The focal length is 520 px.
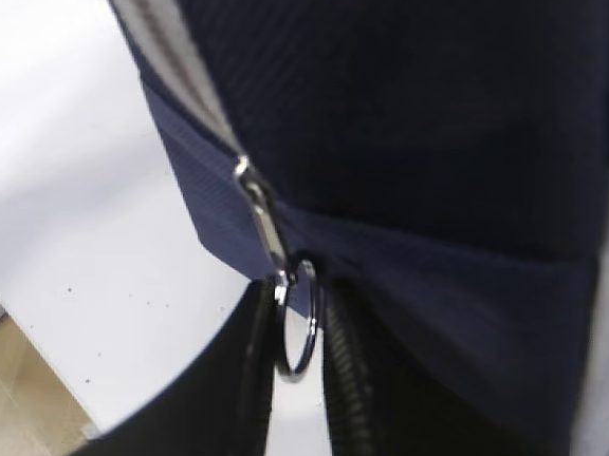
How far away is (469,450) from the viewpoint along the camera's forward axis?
0.202 feet

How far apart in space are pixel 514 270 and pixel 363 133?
32mm

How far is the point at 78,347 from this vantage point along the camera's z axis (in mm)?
199

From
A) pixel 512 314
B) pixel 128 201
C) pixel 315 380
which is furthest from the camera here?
pixel 128 201

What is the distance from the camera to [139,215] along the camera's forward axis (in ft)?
0.771

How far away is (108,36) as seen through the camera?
34.4cm

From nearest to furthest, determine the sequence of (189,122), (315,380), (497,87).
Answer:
(497,87) < (189,122) < (315,380)

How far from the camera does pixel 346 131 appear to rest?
0.072 meters

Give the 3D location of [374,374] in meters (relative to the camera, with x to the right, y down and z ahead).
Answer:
(0.011, 0.022, 0.080)

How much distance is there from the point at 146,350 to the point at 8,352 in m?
1.030

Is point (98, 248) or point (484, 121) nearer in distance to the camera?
point (484, 121)

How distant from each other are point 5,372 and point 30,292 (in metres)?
0.963

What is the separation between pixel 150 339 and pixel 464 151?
0.521ft

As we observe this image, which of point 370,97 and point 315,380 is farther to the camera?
point 315,380

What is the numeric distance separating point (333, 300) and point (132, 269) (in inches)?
5.33

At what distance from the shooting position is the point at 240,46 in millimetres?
63

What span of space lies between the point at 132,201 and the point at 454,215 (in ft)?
0.636

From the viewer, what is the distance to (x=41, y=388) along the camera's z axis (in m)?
0.983

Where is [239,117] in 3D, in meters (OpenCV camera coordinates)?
(-0.009, -0.016, 0.073)

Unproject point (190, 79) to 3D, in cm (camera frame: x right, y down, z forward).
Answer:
(-1.5, -2.0, 7.0)

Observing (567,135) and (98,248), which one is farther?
(98,248)

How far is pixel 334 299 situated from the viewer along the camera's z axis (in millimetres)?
105

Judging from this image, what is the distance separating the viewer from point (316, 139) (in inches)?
2.89
